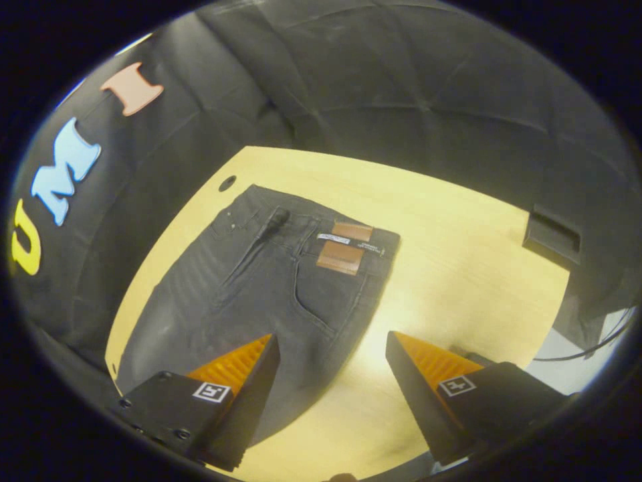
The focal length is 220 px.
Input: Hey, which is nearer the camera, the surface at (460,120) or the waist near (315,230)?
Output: the waist near (315,230)
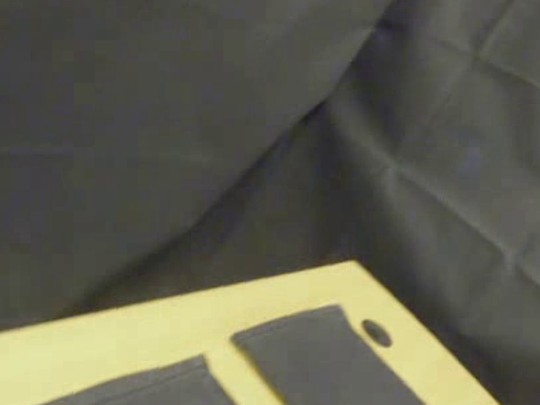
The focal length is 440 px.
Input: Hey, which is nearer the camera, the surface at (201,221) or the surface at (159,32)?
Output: the surface at (159,32)
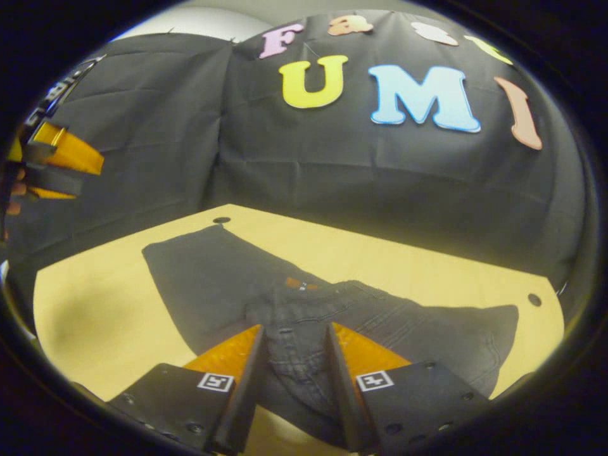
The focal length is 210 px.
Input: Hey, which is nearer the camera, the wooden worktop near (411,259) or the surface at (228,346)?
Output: the surface at (228,346)
